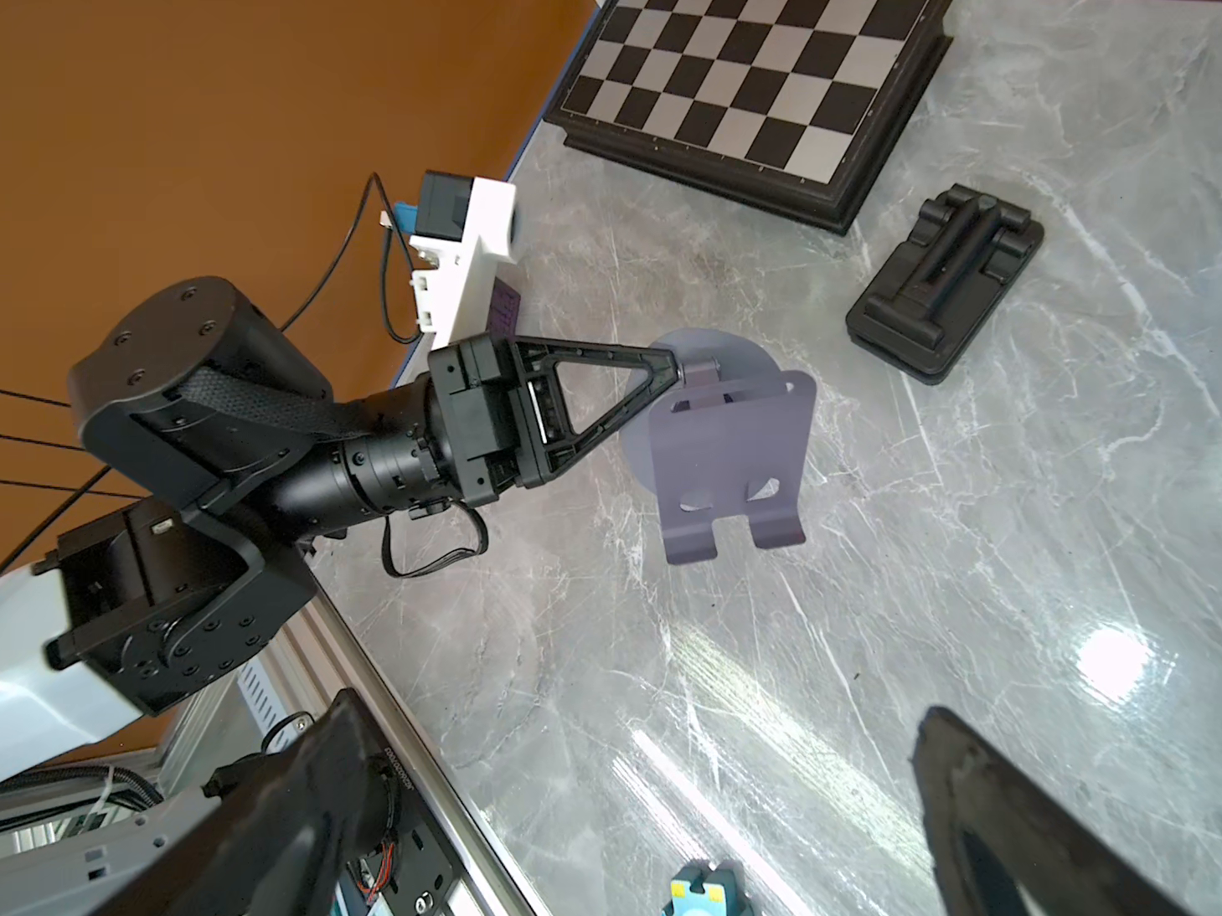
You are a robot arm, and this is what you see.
Q1. How wide is the black holder at <942, 280> from the gripper's point of view, in cm?
A1. approximately 7.0 cm

